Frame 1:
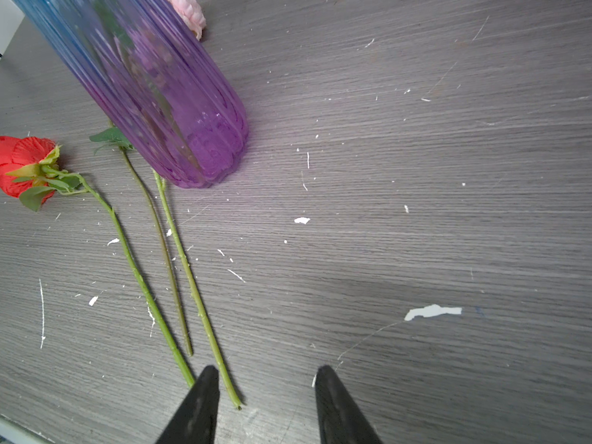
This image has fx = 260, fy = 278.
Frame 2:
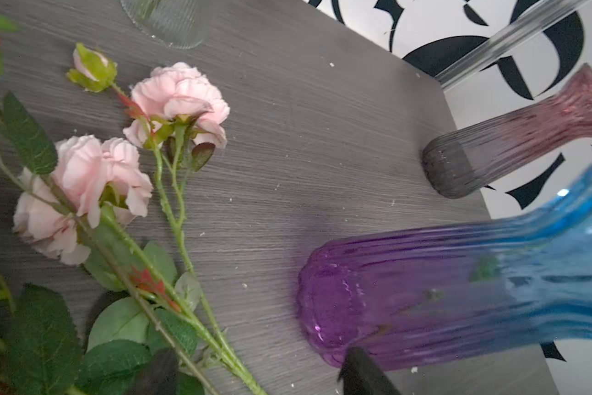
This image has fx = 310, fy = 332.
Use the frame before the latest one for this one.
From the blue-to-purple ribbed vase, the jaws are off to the right as seen in the photo.
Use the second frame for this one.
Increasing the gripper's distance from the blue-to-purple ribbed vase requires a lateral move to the left.
